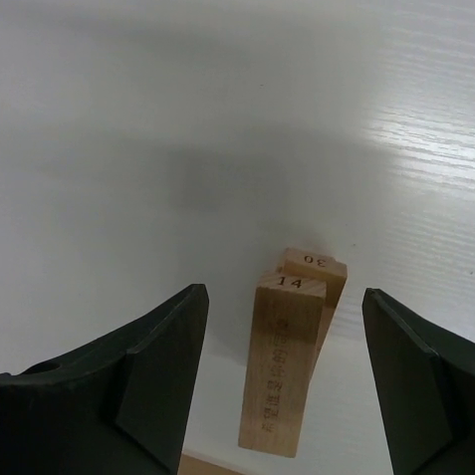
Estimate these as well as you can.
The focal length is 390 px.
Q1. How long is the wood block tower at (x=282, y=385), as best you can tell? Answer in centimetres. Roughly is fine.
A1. My estimate is 8 cm.

